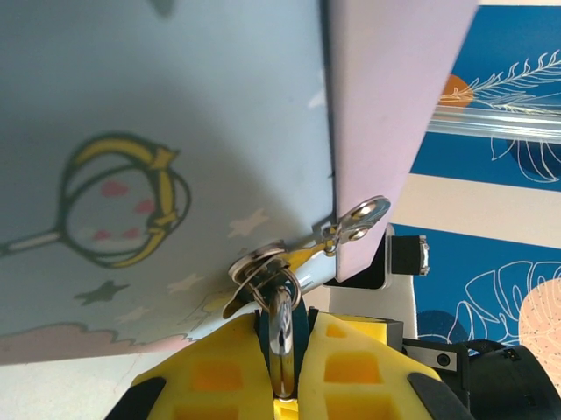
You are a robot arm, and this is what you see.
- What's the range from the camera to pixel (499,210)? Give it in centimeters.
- 66.7 cm
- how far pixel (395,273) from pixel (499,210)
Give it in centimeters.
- 59.5 cm
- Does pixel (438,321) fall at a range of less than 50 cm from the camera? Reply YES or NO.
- NO
